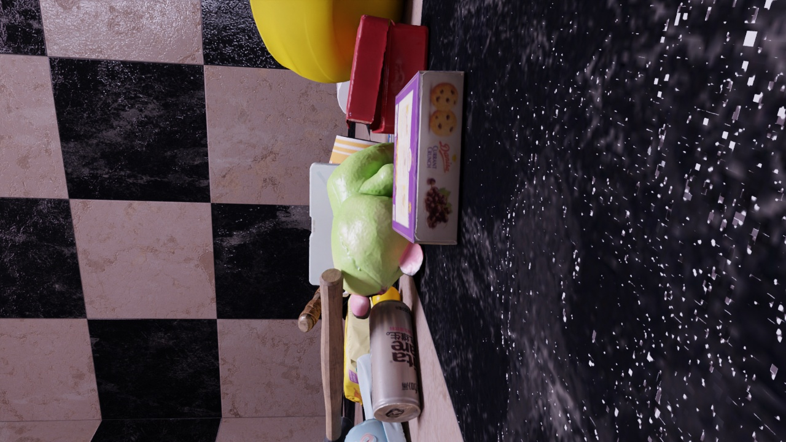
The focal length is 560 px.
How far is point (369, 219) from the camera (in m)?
0.64
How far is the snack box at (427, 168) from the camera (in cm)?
53.1
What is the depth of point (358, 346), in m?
0.99
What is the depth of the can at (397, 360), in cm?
66.3
